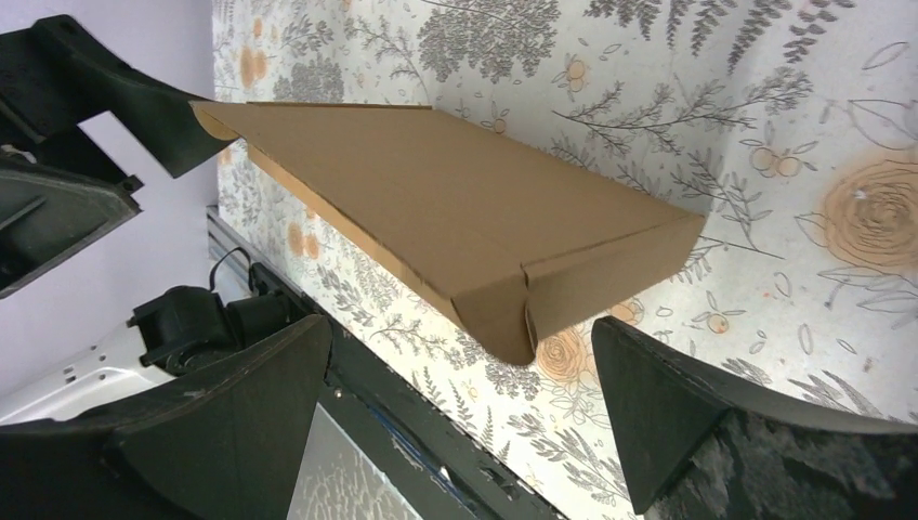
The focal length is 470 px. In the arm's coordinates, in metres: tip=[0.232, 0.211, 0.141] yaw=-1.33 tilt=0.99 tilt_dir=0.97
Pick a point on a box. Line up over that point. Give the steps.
Box: at (524, 243)
Where the gripper would land: (651, 263)
Gap right in the picture ≈ 0.011 m, ignoring height (the point only appears left of the landing spot because of the viewpoint)
Gap up in the picture ≈ 0.025 m
Picture right, in the arm's axes = (cos(yaw), sin(yaw)) = (cos(-1.33), sin(-1.33)) = (0.238, -0.971)
Picture up, in the arm's axes = (-sin(yaw), cos(yaw)) = (0.971, 0.238)
Move = gap right × picture right + gap up × picture up = 0.011 × (0.238, -0.971) + 0.025 × (0.971, 0.238) = (0.027, -0.005) m
Target = tip + move = (0.232, 0.211) + (0.027, -0.005) = (0.259, 0.206) m
Length of the move = √(0.027² + (-0.005)²) = 0.027 m
Already lined up (within 0.02 m)? 0.027 ≥ 0.02, so no
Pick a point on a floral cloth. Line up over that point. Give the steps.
Floral cloth: at (734, 103)
Where the gripper would land: (651, 263)
Gap right in the picture ≈ 0.032 m
Gap up in the picture ≈ 0.076 m
Picture right, in the arm's axes = (cos(yaw), sin(yaw)) = (cos(-1.33), sin(-1.33)) = (0.238, -0.971)
Picture up, in the arm's axes = (-sin(yaw), cos(yaw)) = (0.971, 0.238)
Move = gap right × picture right + gap up × picture up = 0.032 × (0.238, -0.971) + 0.076 × (0.971, 0.238) = (0.081, -0.013) m
Target = tip + move = (0.232, 0.211) + (0.081, -0.013) = (0.313, 0.198) m
Length of the move = √(0.081² + (-0.013)²) = 0.082 m
Already lined up (within 0.02 m)? 0.082 ≥ 0.02, so no
